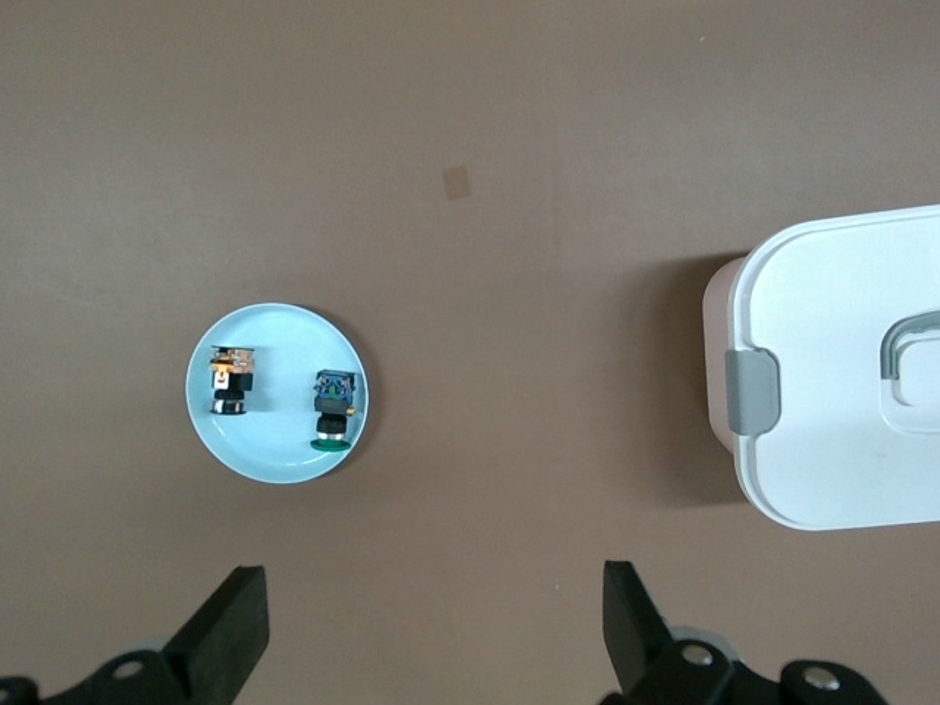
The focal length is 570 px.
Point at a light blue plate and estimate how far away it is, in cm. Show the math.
Position in the image: (262, 444)
Edges: (187, 392), (367, 392)
Size in pixels = 367 - 187 = 180 px
True size: about 18.4 cm
Depth = focal length * true size / size in pixels = 570 * 18.4 / 180 = 58.3 cm
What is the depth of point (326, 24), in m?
0.534
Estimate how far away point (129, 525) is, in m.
0.612
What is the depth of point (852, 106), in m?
0.532
